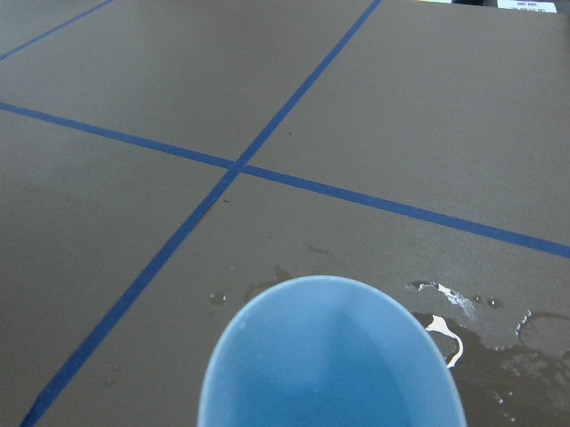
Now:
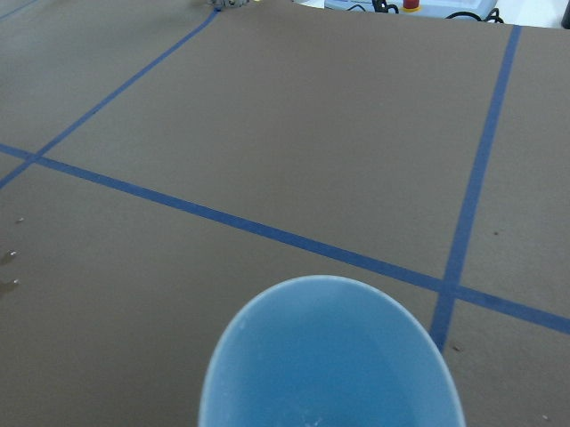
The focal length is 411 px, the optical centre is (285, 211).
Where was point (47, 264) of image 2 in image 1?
out of view
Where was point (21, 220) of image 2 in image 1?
out of view
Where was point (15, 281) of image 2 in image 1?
out of view
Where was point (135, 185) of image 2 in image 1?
out of view
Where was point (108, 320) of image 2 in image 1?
out of view
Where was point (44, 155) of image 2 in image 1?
out of view
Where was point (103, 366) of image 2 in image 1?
out of view
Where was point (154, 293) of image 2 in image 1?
out of view
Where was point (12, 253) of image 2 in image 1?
out of view
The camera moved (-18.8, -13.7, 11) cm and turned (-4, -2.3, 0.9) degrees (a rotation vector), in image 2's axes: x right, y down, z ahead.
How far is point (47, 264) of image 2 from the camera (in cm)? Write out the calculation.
Same point in image 1: out of view, so can't triangulate
Estimated depth ≈ 30.6 cm
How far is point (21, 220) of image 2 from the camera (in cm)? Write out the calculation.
Same point in image 1: out of view, so can't triangulate
Estimated depth ≈ 33.9 cm
